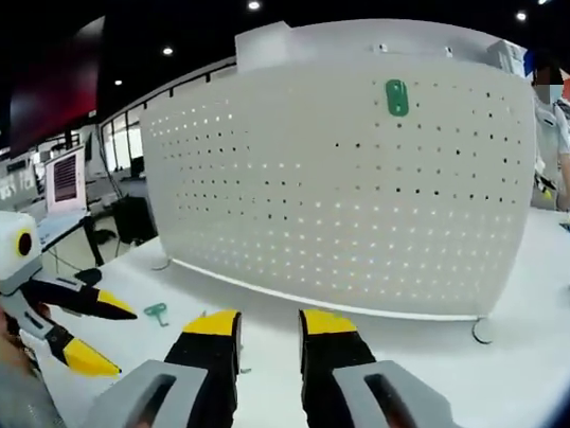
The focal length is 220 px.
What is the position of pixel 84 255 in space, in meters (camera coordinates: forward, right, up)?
(1.901, -2.456, -0.553)

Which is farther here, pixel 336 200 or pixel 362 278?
pixel 362 278

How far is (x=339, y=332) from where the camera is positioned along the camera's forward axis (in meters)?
0.084

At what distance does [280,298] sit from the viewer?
380 millimetres

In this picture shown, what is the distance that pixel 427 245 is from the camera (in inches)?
9.98

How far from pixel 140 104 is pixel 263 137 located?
18.652 ft

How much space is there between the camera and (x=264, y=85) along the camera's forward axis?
269 mm

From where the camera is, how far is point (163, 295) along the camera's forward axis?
1.245ft

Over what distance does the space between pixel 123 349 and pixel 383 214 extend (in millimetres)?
432

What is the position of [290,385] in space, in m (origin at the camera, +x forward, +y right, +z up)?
(0.215, 0.011, -0.209)

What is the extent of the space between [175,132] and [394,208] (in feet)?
1.264

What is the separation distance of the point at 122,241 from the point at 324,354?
10.181 feet

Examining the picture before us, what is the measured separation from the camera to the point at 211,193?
37.2 centimetres

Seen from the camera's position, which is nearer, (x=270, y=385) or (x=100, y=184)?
(x=270, y=385)

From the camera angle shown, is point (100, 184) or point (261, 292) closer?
point (261, 292)

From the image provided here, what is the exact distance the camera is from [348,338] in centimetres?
7.8

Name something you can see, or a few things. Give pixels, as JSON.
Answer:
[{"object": "monitor", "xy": [65, 180]}, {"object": "person", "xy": [552, 136]}]

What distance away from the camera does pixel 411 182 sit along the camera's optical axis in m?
0.239
